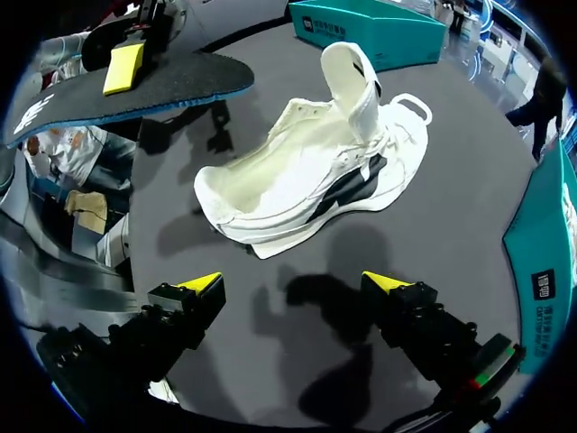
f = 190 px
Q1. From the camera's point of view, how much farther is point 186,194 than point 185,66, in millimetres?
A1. ~195 mm

